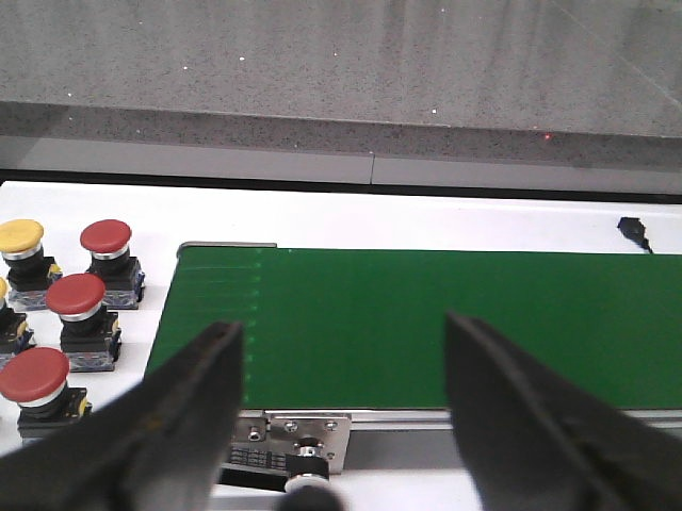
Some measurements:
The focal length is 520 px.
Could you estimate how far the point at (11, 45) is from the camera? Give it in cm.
65 cm
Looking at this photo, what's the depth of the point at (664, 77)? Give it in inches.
29 in
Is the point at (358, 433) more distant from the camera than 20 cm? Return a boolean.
true
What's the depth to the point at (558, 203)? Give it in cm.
64 cm
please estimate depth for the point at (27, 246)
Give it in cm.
41 cm
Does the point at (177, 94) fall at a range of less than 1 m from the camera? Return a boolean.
true
